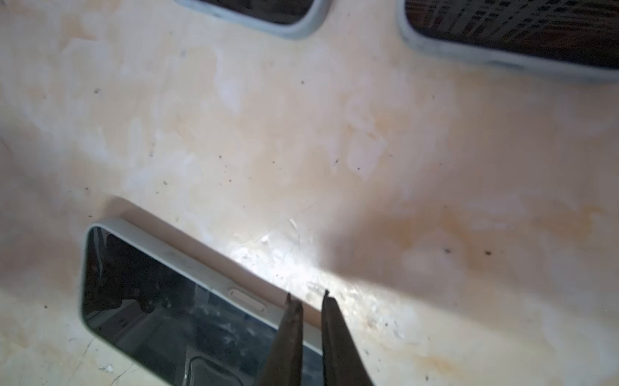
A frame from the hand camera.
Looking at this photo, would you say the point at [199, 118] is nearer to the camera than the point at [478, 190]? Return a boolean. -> False
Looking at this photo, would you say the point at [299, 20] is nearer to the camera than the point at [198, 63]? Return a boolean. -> True
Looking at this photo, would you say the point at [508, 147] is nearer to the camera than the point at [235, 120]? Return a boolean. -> True
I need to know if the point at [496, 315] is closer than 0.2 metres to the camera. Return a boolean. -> True
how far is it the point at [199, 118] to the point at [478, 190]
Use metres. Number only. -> 0.119
